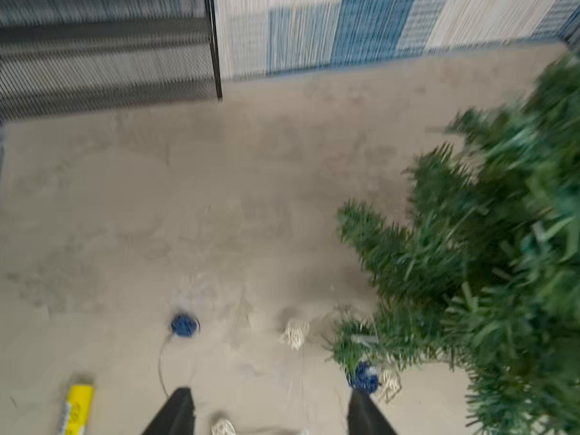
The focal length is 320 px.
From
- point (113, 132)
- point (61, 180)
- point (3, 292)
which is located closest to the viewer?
point (3, 292)

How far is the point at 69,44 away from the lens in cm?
44.8

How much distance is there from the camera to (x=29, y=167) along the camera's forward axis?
1.579ft

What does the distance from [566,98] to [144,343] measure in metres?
0.441

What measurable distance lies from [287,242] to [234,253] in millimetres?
77

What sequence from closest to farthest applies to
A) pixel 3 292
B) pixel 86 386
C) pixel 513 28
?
pixel 86 386, pixel 3 292, pixel 513 28

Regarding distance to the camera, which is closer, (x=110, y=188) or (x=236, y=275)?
(x=236, y=275)

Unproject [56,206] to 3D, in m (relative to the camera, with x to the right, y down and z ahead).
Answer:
(-0.348, -0.014, 0.457)

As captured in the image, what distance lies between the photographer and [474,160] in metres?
0.191

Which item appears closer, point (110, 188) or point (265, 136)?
point (110, 188)

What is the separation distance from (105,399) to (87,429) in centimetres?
3.1

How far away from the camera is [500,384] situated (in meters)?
0.183

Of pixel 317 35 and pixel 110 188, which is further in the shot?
pixel 317 35

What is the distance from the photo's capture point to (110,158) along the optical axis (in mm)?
503

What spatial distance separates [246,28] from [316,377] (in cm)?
52.3

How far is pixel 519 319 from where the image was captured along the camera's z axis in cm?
17.4

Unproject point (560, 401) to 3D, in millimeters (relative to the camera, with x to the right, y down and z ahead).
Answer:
(129, 83, 161)

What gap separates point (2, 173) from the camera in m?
0.473

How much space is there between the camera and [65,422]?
0.330 metres

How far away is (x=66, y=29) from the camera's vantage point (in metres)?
0.429

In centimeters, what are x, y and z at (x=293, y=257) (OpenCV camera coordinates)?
(0.2, 5.3, 45.8)

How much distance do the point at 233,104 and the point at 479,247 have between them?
1.577ft

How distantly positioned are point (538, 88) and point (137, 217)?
1.513 ft
